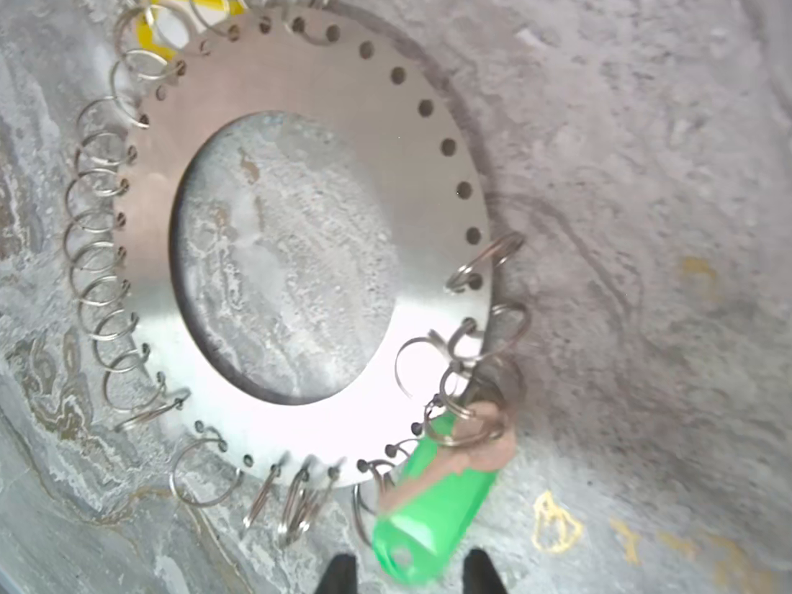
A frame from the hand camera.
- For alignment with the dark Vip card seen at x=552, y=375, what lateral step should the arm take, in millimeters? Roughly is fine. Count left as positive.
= dark Vip card not found
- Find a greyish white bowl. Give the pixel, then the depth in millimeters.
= not in frame
- How far does the arm still need to advance before the fingertips are even with the green key, in millimeters? Roughly is fine.
= 28
